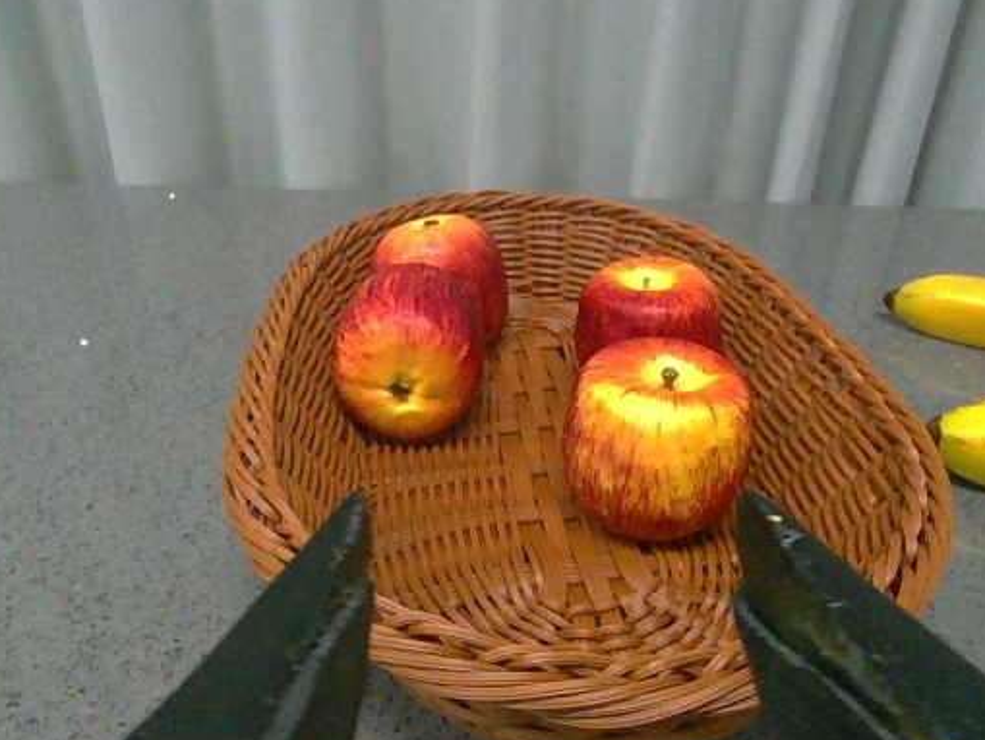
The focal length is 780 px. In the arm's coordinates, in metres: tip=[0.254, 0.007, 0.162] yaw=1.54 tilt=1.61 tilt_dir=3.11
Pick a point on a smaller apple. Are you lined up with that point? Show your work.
Smaller apple: pixel (649, 295)
Spot straight below the gripper: below the image
Gap right in the image ≈ 0.070 m
Gap up in the image ≈ 0.225 m
Image right, in the arm's axes = (cos(yaw), sin(yaw)) = (cos(1.54), sin(1.54)) = (0.031, 1.000)
Image up, in the arm's axes = (-sin(yaw), cos(yaw)) = (-1.000, 0.031)
Move = gap right * image right + gap up * image up = 0.070 * (0.031, 1.000) + 0.225 * (-1.000, 0.031) = (-0.223, 0.077) m
New position = tip + move = (0.254, 0.007) + (-0.223, 0.077) = (0.031, 0.084) m
Length of the move = sqrt((-0.223)^2 + 0.077^2) = 0.236 m
Lined up (within 0.02 m)? 0.236 >= 0.02, so no
